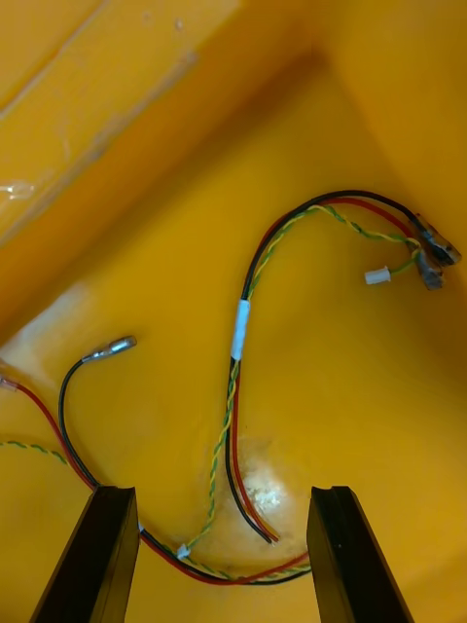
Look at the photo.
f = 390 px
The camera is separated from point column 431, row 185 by 12 centimeters.
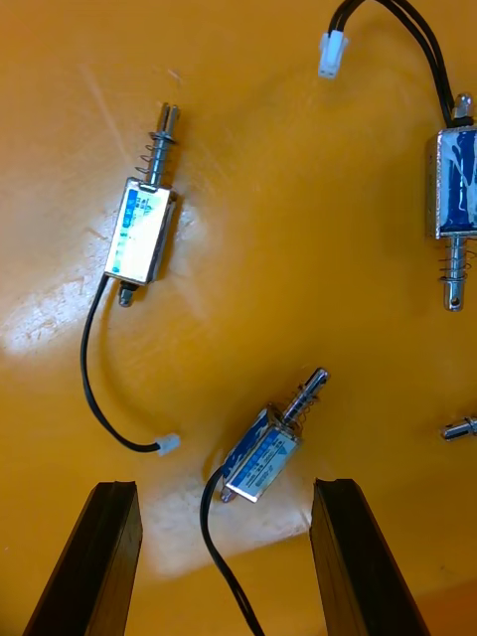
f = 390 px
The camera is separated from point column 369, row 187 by 13 centimeters.
